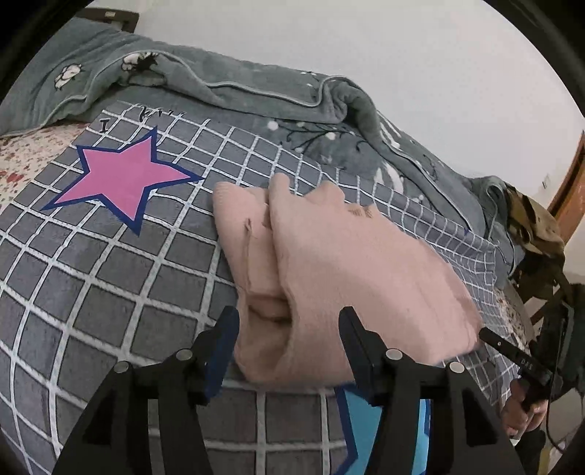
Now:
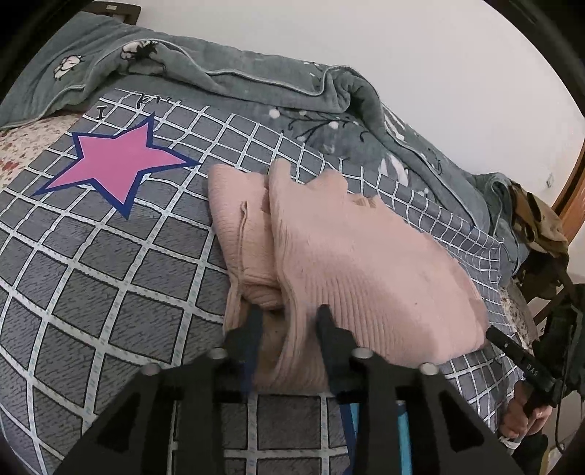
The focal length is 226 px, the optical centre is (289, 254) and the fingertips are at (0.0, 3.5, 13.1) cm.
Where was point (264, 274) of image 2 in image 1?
[269, 286]
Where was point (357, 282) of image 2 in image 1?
[355, 290]
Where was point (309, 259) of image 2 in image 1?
[310, 270]
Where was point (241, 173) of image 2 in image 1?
[243, 188]
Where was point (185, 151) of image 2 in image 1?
[189, 166]
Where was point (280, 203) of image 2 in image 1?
[281, 217]
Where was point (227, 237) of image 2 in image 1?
[233, 252]
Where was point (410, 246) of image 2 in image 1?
[405, 252]
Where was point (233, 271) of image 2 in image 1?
[240, 284]
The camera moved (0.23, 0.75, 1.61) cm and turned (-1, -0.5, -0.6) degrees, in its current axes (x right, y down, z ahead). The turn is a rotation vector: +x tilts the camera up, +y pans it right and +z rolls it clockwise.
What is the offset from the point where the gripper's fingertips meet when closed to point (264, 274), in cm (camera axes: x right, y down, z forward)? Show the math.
Match in image 1: (269, 286)
Lens distortion: small
Corrected for the turn = (269, 286) rotated by (1, 0.5, 0.6) degrees = (271, 282)
Disparity in y = 282 - 274 = 8 px, too small to triangulate
Depth ≈ 13.3 cm
Right of the camera = (x - centre x) * depth / focal length = (264 - 289) * 13.3 / 226 = -1.5 cm
Down from the camera = (y - centre y) * depth / focal length = (274 - 254) * 13.3 / 226 = 1.2 cm
Offset = (right, down, depth) - fingertips = (-1.5, 1.2, 13.3) - (0.0, 3.5, 13.1) = (-1.5, -2.3, 0.2) cm
Between the fingers? no
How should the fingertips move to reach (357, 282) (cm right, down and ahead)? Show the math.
Match in image 1: (355, 290)
Lens distortion: small
Corrected for the turn = (355, 290) rotated by (1, 0.5, 0.6) degrees = (357, 287)
Disparity in y = 287 - 282 = 5 px, too small to triangulate
Depth ≈ 14.4 cm
Right of the camera ≈ 4.5 cm
Down from the camera ≈ 1.9 cm
Offset = (right, down, depth) - fingertips = (4.5, 1.9, 14.4) - (0.0, 3.5, 13.1) = (4.5, -1.6, 1.3) cm
Between the fingers? no
